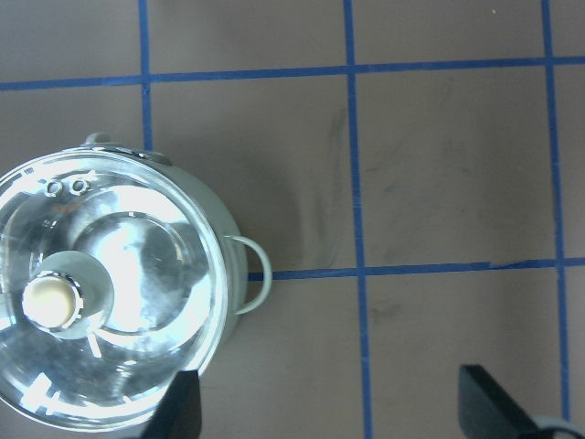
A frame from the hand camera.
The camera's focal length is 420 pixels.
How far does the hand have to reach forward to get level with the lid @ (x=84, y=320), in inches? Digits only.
6.7

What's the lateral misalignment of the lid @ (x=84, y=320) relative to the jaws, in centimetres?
left: 17.7

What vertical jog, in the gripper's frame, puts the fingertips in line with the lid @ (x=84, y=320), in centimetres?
down: 3.6

